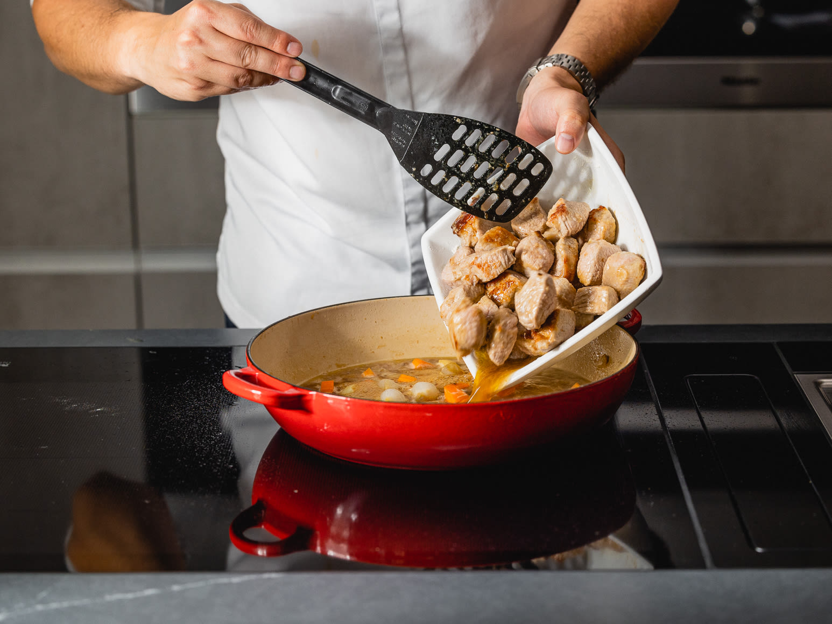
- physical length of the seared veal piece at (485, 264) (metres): 0.050
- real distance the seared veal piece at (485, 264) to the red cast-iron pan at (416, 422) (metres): 0.178
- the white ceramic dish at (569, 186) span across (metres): 0.190
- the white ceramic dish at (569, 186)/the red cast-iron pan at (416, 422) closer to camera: red cast-iron pan
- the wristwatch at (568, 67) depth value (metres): 1.187
